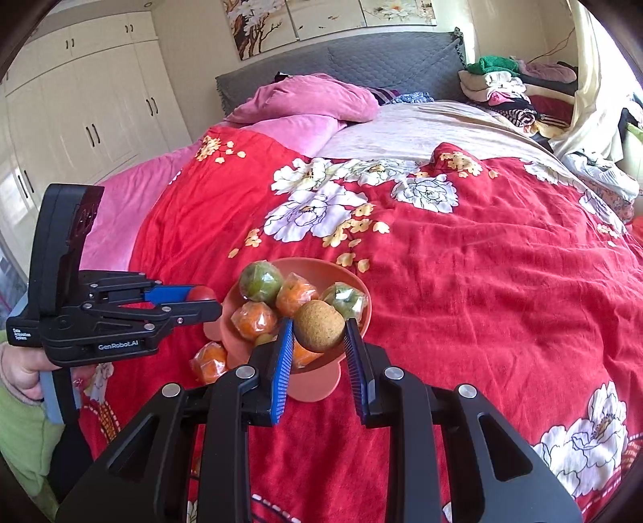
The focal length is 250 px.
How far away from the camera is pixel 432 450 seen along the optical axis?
0.041 metres

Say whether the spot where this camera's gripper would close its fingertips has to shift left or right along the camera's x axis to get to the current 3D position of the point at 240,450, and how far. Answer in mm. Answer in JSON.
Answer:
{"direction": "left", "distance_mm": 20}

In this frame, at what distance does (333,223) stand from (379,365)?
26.2 centimetres

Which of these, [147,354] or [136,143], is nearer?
[147,354]

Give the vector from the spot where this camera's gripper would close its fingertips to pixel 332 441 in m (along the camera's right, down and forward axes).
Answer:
(0.008, 0.084, 0.008)

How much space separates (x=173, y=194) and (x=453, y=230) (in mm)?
441

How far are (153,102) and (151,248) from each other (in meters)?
2.627

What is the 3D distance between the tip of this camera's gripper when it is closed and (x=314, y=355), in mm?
64

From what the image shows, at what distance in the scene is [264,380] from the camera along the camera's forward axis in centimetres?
7.4

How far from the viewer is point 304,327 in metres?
0.120

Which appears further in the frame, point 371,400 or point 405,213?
point 405,213

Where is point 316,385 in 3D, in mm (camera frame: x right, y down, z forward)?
(-1, 88, 165)

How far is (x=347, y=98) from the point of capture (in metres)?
0.795

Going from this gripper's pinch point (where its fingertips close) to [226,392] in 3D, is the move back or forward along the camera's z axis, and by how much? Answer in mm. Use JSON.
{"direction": "back", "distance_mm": 65}

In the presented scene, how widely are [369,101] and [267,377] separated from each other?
3.524ft

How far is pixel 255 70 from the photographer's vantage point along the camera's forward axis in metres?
1.586

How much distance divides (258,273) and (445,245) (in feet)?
0.657

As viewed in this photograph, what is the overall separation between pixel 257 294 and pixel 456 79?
203.7cm

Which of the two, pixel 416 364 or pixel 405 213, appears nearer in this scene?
pixel 416 364

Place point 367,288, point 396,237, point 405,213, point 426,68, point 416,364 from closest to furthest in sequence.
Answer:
1. point 416,364
2. point 367,288
3. point 396,237
4. point 405,213
5. point 426,68

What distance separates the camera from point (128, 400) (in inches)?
7.15

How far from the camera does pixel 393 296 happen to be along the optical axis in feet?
0.728

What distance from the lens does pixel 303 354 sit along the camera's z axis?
0.181m

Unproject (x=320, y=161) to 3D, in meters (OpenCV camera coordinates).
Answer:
(0.005, -0.228, 0.514)

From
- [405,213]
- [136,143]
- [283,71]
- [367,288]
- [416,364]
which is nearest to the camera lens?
[416,364]

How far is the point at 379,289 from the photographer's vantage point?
233 millimetres

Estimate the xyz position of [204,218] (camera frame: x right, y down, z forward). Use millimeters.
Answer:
(-202, -82, 399)
